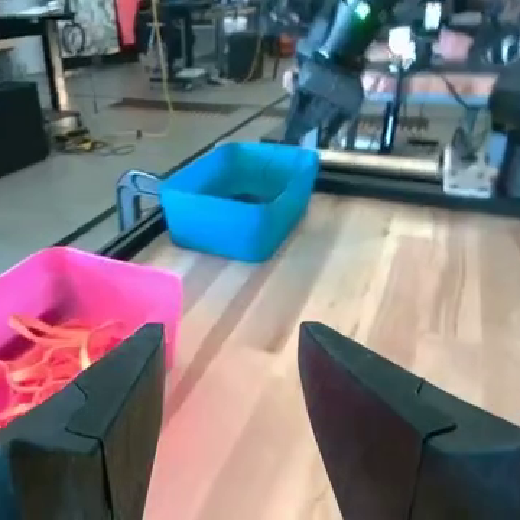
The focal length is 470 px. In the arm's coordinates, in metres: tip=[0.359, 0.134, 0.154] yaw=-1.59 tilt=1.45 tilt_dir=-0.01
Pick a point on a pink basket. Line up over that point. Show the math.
Pink basket: pixel (91, 289)
Spot straight below the gripper: below the image
Gap right in the image ≈ -0.096 m
Gap up in the image ≈ 0.226 m
Image right, in the arm's axes = (cos(yaw), sin(yaw)) = (cos(-1.59), sin(-1.59)) = (-0.019, -1.000)
Image up, in the arm's axes = (-sin(yaw), cos(yaw)) = (1.000, -0.019)
Move = gap right * image right + gap up * image up = -0.096 * (-0.019, -1.000) + 0.226 * (1.000, -0.019) = (0.228, 0.092) m
Goal = tip + move = (0.359, 0.134) + (0.228, 0.092) = (0.587, 0.226) m
Distance to move = sqrt(0.228^2 + 0.092^2) = 0.246 m
Lined up to begin with (within 0.02 m)? 0.246 >= 0.02, so no
